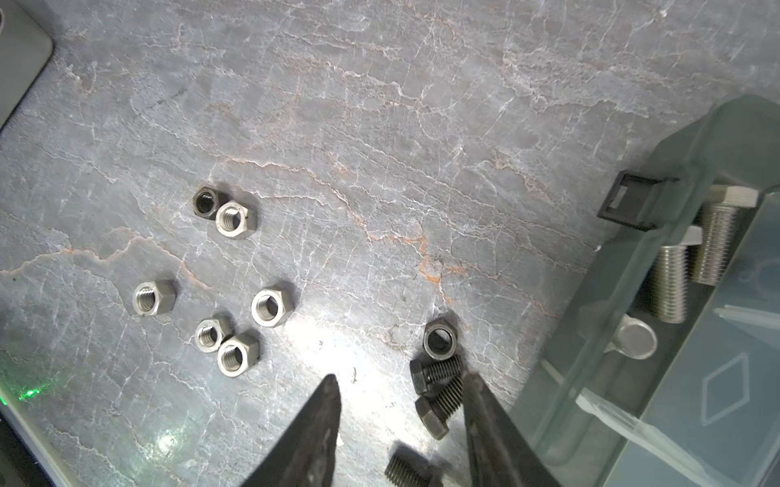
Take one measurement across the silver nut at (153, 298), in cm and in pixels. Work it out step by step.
True size ≈ 2.3 cm
Edge pixels: (151, 281), (156, 314)
Size in the image = √((156 - 151)² + (314 - 281)²) = 33 px
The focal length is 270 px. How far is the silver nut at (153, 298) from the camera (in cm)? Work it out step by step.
Depth = focal length × true size / size in the image = 270 × 2.3 / 33 = 18.8 cm
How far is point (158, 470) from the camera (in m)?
0.202
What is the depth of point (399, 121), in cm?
19.2
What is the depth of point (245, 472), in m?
0.192
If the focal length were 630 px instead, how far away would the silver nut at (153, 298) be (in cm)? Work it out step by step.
Depth = focal length × true size / size in the image = 630 × 2.3 / 33 = 43.9 cm
